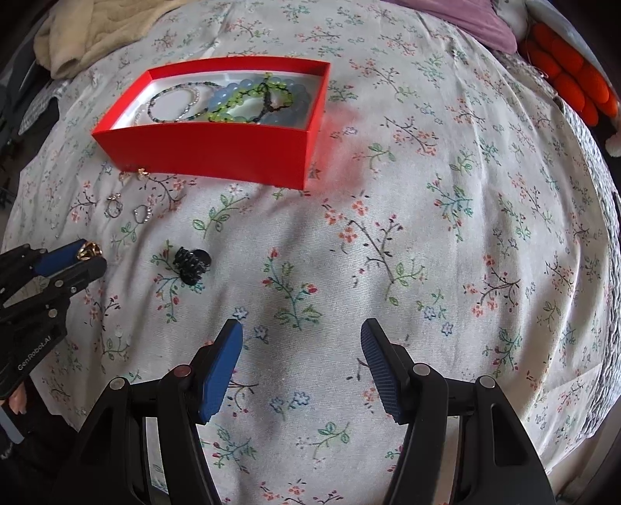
The depth of the surface at x=197, y=293 is 5.8 in.
Taking depth into account, the surface at x=386, y=173 and the surface at x=234, y=190 are 4.5 in apart.
As for the surface at x=181, y=193 and the surface at x=299, y=460, the farther away is the surface at x=181, y=193.
For the surface at x=243, y=342 versus the surface at x=386, y=173, the deeper object is the surface at x=386, y=173.
